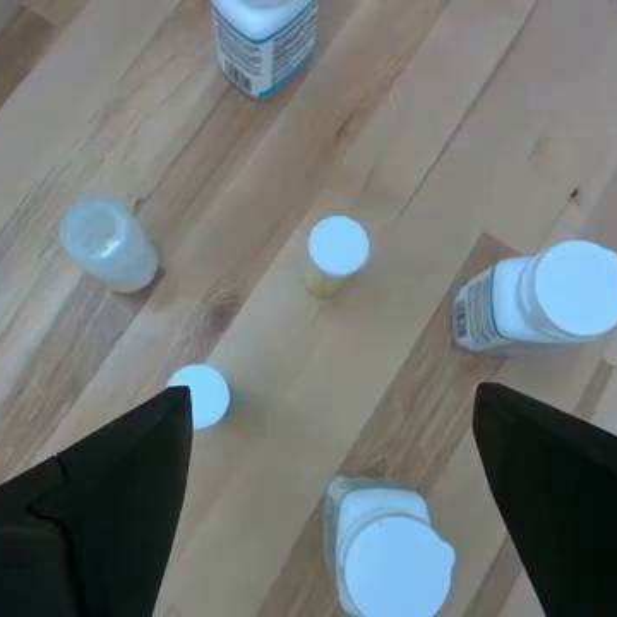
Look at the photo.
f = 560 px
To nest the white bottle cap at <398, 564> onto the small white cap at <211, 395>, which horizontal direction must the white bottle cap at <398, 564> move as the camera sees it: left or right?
left

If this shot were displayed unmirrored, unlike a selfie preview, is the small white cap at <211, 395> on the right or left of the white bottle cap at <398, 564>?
left

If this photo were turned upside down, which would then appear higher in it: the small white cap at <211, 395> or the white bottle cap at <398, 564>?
the white bottle cap

